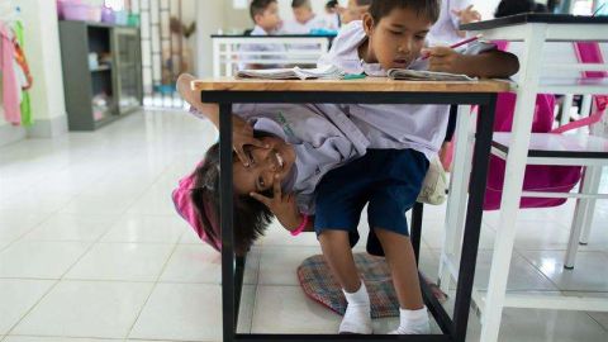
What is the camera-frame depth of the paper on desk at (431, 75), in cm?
98.6
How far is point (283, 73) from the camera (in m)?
1.00
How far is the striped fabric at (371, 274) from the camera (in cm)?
153.3
